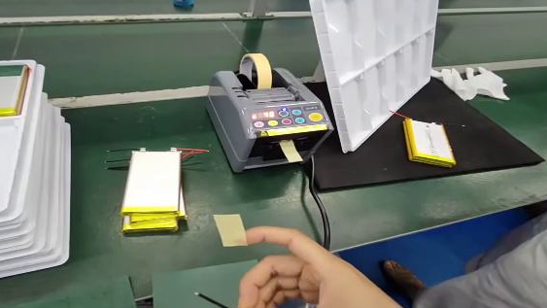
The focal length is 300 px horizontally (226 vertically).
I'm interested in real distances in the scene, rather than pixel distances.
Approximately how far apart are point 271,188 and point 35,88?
0.35 meters

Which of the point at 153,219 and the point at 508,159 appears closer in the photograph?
the point at 153,219

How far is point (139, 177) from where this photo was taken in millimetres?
353

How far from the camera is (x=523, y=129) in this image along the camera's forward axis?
70.3 cm

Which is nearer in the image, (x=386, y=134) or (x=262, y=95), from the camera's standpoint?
(x=262, y=95)

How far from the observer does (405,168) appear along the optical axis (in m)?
0.52

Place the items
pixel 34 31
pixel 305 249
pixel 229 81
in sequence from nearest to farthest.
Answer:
1. pixel 305 249
2. pixel 229 81
3. pixel 34 31

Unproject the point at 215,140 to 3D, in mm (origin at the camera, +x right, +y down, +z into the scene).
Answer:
(-100, -31, 494)

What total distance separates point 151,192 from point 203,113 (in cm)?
25.4

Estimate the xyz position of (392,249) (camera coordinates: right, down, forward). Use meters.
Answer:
(0.492, 0.545, 1.396)

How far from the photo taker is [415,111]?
654 mm

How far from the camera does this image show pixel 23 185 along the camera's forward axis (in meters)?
0.25

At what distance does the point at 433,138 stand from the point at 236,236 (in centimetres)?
47.4

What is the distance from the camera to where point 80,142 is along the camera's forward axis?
0.43m

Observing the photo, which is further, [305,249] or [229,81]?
[229,81]

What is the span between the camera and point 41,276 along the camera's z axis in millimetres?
297

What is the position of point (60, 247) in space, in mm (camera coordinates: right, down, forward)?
(-241, 141, 311)

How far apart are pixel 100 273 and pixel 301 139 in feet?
1.02

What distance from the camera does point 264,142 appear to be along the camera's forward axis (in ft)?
1.20

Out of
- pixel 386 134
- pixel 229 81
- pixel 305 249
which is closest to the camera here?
pixel 305 249

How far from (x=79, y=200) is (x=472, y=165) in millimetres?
617

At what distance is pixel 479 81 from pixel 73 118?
893 mm

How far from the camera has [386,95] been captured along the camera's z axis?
58.5 centimetres
